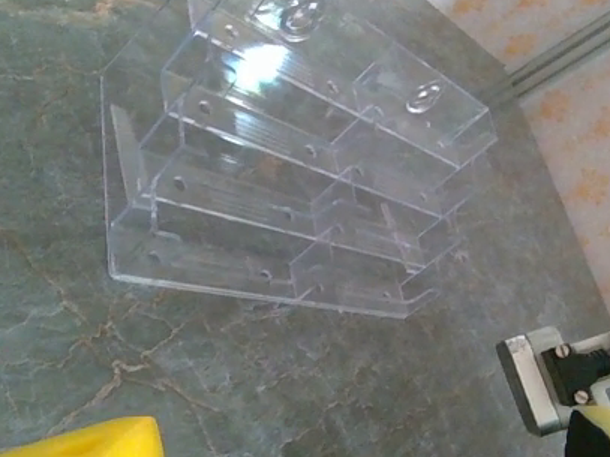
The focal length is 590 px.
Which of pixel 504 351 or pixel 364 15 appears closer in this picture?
pixel 504 351

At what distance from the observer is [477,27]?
2.580 feet

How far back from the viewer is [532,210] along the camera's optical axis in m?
0.654

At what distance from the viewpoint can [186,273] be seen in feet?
0.857

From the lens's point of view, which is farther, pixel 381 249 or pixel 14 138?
pixel 381 249

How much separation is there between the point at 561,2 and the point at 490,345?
1.828 ft

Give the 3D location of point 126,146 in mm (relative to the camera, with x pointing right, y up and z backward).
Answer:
(-74, 35, -255)

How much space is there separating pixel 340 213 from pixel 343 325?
62mm

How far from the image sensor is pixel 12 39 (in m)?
0.253

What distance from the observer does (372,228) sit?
33.1 centimetres

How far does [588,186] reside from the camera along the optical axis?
0.799 meters

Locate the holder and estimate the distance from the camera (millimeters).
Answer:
[324, 168], 291 millimeters

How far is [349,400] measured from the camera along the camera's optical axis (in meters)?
0.301

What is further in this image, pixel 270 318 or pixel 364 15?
pixel 364 15

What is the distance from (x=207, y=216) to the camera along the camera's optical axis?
0.938 ft

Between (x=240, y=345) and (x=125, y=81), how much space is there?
13.4cm

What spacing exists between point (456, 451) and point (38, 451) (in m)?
0.311

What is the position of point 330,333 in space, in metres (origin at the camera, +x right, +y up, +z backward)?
(0.014, -0.056, -0.313)
